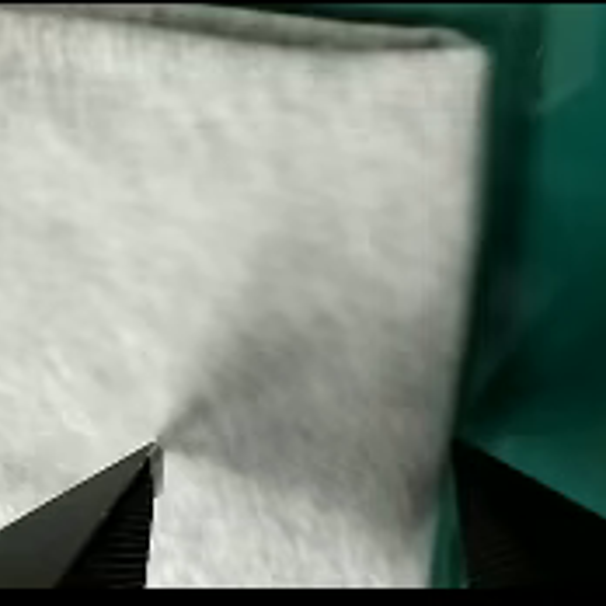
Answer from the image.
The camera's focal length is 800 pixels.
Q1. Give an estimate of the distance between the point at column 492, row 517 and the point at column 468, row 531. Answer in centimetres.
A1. Approximately 1.8cm

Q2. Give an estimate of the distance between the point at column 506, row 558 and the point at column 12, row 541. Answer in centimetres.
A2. Approximately 7.9cm

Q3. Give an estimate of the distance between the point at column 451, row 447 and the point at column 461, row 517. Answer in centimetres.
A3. Approximately 1.4cm

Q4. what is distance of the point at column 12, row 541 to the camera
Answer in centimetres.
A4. Approximately 11.6cm

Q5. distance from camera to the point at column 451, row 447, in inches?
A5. Approximately 6.4in

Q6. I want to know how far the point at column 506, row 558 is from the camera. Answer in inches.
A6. Approximately 5.2in

